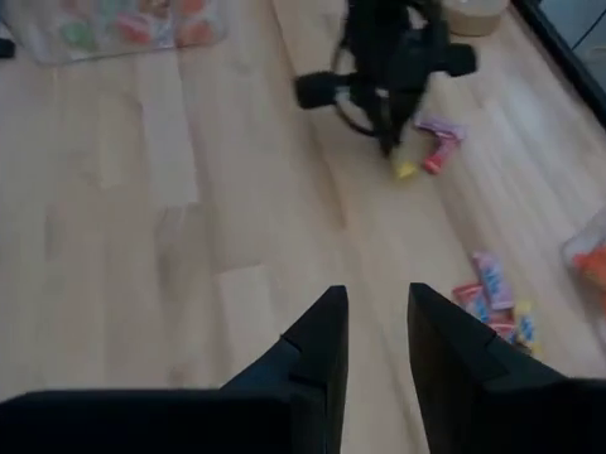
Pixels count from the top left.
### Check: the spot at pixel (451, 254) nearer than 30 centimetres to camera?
No

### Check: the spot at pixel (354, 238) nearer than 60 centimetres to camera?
Yes

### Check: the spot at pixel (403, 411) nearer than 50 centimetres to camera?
Yes

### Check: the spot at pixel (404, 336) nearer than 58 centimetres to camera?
Yes

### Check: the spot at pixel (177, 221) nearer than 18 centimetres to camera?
No

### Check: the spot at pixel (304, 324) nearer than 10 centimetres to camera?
Yes

